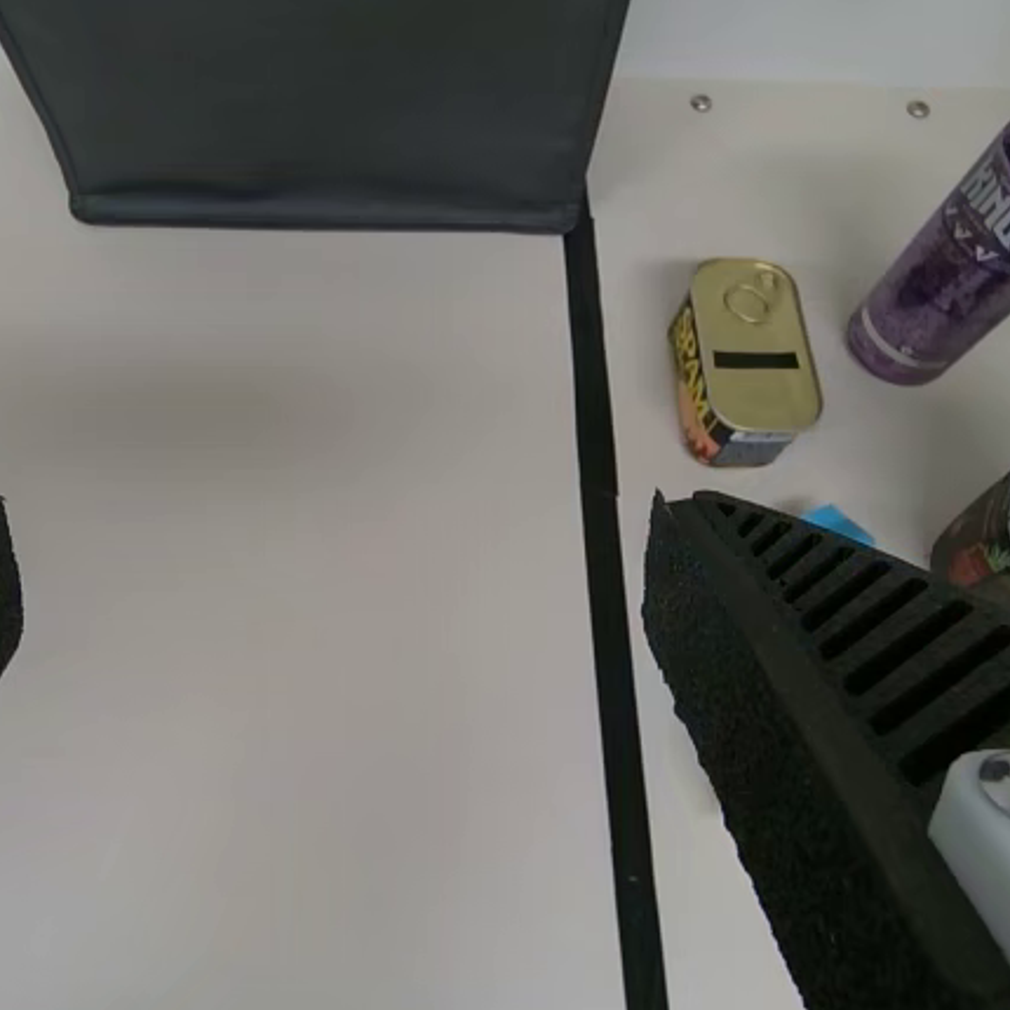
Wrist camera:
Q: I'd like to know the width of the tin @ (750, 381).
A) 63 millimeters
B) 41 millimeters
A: A)
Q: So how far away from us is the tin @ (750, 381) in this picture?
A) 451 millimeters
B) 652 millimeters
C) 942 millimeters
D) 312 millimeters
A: A)
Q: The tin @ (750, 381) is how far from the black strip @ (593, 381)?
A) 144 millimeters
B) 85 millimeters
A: B)
